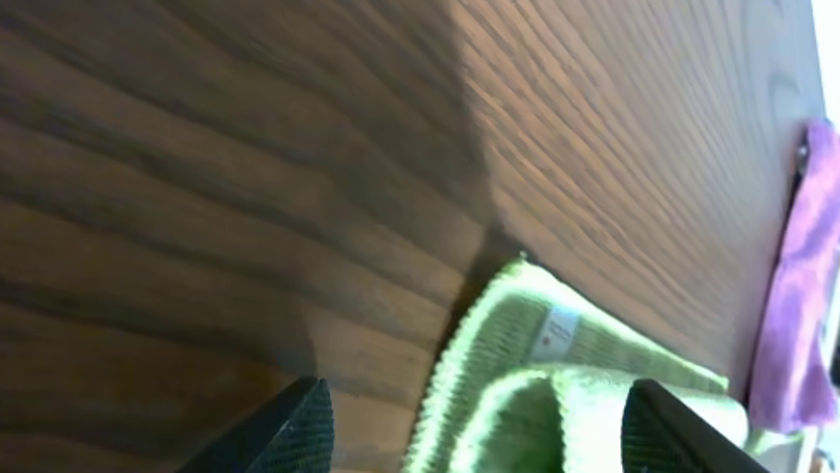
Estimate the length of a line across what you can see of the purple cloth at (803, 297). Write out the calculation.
True size ≈ 30.6 cm
Edges: (789, 431), (823, 122)
Apparent size = √((823 − 789)² + (431 − 122)²) = 311 px
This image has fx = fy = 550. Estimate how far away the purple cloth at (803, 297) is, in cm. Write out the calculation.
Distance = focal length × true size ÷ apparent size = 550 × 30.6 ÷ 311 = 54.1 cm
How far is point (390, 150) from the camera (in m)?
0.109
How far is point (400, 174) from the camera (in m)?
0.112
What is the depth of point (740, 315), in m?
0.409
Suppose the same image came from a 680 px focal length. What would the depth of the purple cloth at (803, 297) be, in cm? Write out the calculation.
Distance = focal length × true size ÷ apparent size = 680 × 30.6 ÷ 311 = 66.9 cm
